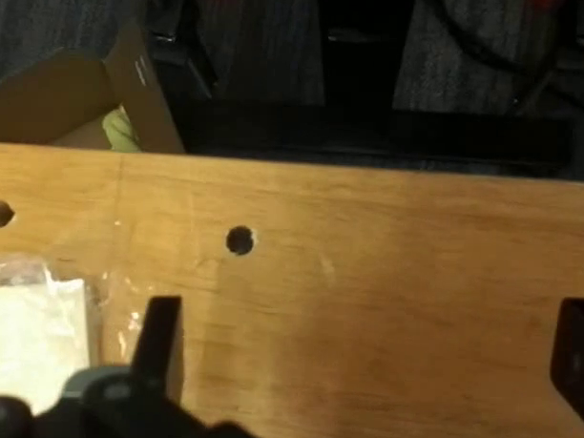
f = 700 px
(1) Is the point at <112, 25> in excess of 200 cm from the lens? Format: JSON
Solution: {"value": false}
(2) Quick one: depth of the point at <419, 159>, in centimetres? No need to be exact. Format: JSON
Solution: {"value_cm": 108}
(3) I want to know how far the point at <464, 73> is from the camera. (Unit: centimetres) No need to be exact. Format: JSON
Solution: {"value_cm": 112}
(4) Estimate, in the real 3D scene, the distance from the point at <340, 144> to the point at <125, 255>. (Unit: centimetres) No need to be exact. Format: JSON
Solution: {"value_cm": 87}
